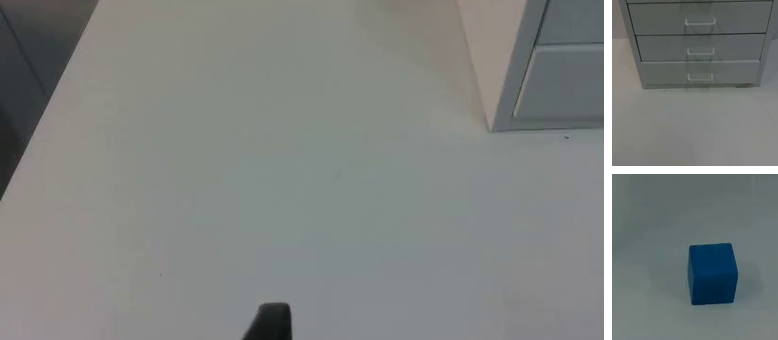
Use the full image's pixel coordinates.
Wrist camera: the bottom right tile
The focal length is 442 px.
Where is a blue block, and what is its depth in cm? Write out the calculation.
Pixel: (713, 273)
Endpoints: (711, 244), (714, 304)
Apparent size = √((714 - 711)² + (304 - 244)²) = 60 px
Actual size ≈ 6.9 cm
Distance from the camera = focal length · actual size / apparent size = 442 · 6.9 / 60 = 50.8 cm
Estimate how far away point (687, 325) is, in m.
0.49
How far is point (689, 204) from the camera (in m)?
0.64
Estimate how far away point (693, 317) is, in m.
0.50
